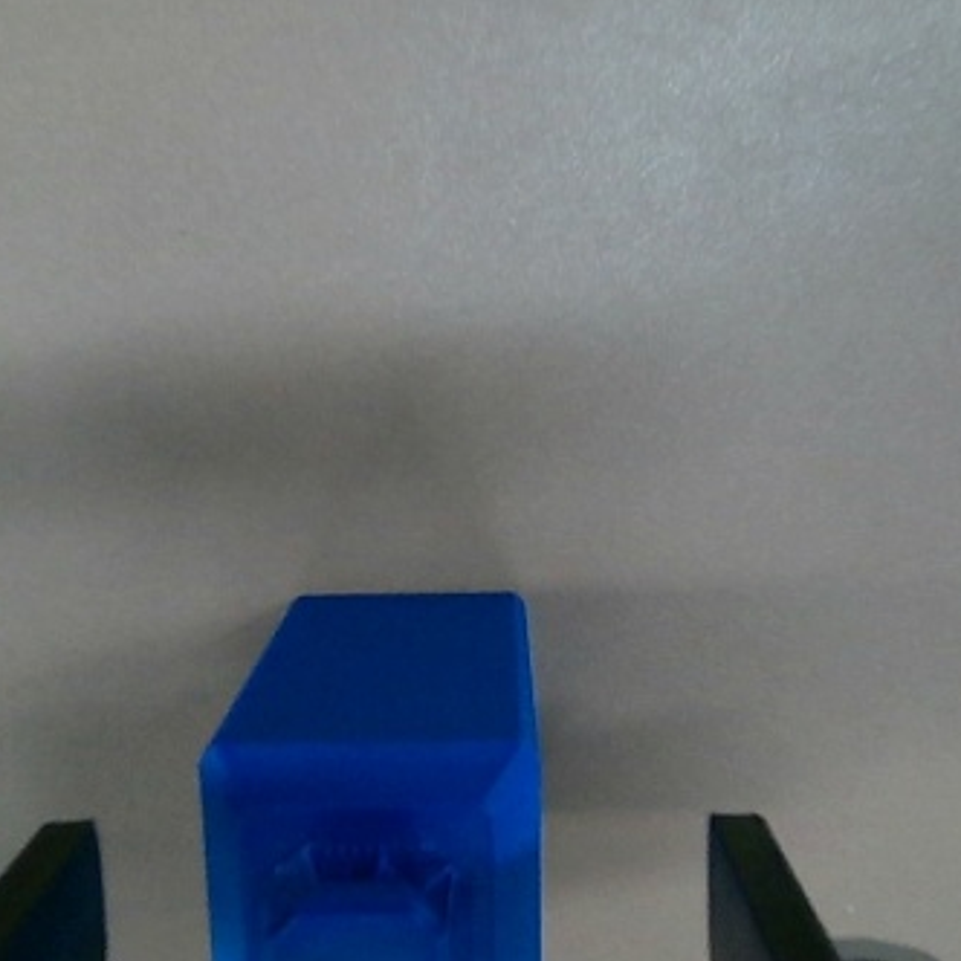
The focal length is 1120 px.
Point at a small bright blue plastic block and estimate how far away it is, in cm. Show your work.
Position in the image: (371, 765)
Opposite edges: (206, 829), (539, 829)
Size in the image = 539 - 206 = 333 px
Actual size ≈ 4.4 cm
Depth = focal length × actual size / size in the image = 1120 × 4.4 / 333 = 14.8 cm
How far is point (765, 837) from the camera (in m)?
0.131
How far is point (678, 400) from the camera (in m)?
0.207
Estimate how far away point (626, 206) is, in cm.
20.2
